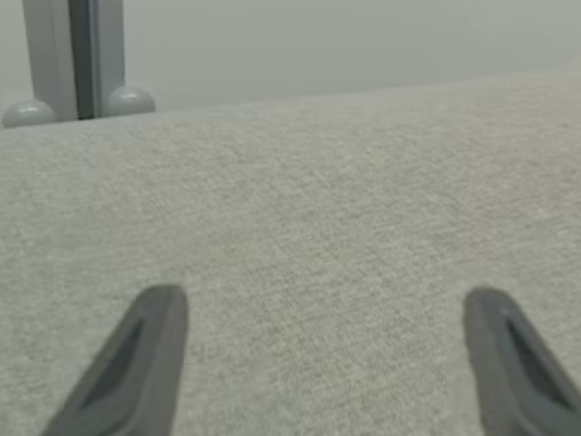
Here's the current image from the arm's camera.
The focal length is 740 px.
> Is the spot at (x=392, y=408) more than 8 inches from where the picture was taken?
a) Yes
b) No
b
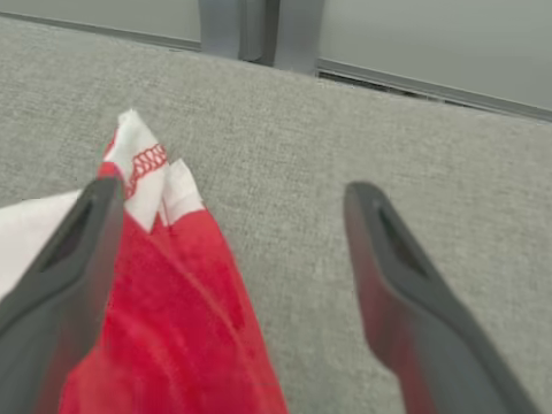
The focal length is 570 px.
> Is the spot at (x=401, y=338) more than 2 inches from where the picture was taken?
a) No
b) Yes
b
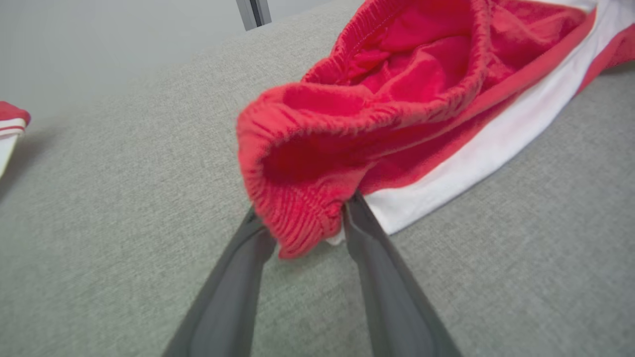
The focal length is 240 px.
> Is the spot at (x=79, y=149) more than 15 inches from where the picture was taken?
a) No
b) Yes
a
